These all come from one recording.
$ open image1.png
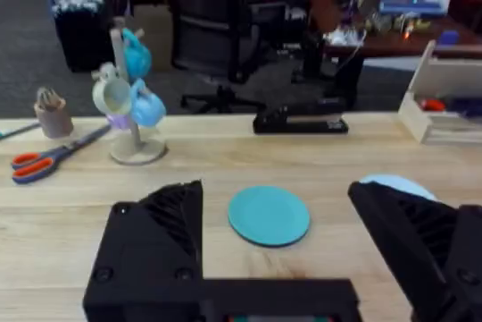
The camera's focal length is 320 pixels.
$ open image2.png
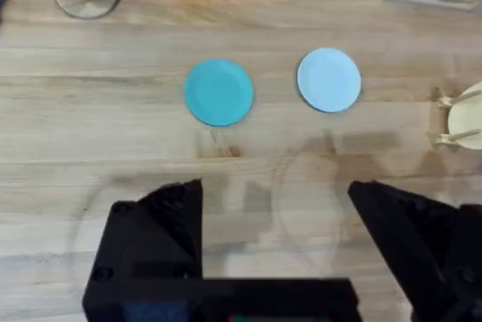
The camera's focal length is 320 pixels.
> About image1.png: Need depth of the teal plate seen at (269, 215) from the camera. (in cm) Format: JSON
{"estimate_cm": 46.7}
